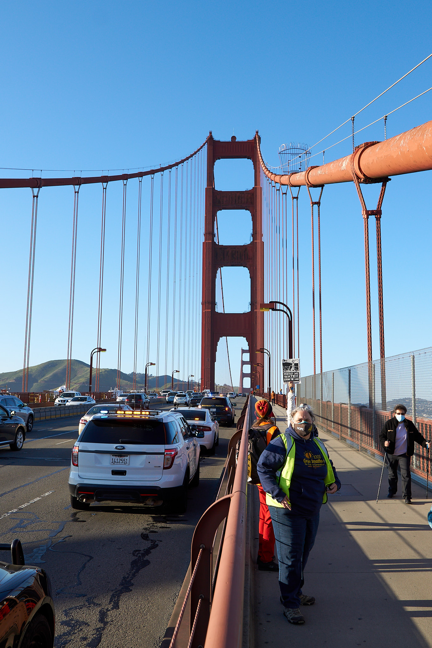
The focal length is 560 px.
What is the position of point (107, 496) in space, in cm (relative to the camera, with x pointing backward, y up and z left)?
(-723, -221, 140)

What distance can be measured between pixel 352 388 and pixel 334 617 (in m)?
12.6

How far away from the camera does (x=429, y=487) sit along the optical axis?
8.92 m

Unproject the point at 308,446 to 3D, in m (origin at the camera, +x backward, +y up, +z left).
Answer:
(-4.12, -0.90, -0.67)

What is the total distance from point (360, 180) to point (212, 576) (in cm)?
1305

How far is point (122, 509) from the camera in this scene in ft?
26.3

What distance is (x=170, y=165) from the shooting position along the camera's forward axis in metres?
66.4

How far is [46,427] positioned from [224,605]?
2586 cm

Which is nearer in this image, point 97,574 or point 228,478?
point 97,574

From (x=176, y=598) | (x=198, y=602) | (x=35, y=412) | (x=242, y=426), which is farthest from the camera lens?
(x=35, y=412)

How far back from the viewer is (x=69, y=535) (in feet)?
22.1

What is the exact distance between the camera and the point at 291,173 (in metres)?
34.1

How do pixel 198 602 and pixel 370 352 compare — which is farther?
pixel 370 352

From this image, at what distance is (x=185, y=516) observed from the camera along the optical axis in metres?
7.96

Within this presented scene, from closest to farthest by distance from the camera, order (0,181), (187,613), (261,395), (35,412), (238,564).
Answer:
(238,564), (187,613), (35,412), (0,181), (261,395)

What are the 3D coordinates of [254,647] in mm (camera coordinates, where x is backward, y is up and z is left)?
(-3602, -2068, -247)

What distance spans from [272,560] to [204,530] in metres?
2.35

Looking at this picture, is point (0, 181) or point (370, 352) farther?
point (0, 181)

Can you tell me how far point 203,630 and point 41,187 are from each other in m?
49.1

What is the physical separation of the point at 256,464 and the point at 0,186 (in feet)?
145

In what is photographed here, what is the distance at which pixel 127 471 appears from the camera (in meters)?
7.33

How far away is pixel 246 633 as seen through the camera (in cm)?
367

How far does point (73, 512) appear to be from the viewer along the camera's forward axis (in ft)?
26.3
